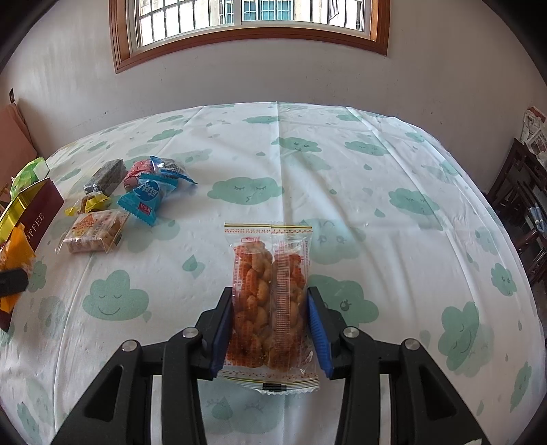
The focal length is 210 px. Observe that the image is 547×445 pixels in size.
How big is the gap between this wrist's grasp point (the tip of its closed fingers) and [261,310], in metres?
0.03

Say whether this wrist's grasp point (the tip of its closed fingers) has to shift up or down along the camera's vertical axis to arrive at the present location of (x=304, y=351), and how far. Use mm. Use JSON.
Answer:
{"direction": "down", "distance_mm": 23}

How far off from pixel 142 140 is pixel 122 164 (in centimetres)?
13.4

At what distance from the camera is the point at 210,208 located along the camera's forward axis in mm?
184

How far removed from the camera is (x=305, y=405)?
0.09m

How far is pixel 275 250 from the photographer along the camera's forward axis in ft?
0.41

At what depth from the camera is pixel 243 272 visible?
11.4 centimetres

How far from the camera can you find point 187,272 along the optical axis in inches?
5.55

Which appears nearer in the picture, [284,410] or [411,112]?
[284,410]

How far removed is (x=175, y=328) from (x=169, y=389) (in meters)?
0.08

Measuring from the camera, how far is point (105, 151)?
31.1 centimetres

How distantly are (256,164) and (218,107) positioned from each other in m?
0.31

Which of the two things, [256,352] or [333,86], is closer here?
[256,352]

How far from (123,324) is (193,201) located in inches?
5.02

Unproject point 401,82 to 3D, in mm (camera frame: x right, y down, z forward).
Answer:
(725, -847, 747)

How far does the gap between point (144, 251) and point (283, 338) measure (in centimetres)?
12.9

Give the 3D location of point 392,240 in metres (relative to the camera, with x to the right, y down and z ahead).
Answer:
(0.106, 0.004, 0.158)

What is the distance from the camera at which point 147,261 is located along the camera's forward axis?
14.6 centimetres

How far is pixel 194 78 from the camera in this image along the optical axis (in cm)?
84.3

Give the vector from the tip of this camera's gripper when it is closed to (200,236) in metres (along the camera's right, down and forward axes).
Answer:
(-0.057, -0.037, 0.034)

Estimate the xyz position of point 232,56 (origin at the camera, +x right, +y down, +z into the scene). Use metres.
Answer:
(-0.185, -0.905, 0.763)

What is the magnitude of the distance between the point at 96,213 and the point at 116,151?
0.758 feet

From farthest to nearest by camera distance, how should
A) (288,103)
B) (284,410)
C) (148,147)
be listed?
1. (288,103)
2. (148,147)
3. (284,410)

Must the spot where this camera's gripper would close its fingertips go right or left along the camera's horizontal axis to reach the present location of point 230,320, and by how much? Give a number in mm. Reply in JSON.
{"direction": "left", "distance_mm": 20}

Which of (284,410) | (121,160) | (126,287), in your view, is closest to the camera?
(284,410)

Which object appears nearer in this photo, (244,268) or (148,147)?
(244,268)

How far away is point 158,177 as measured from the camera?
0.19m
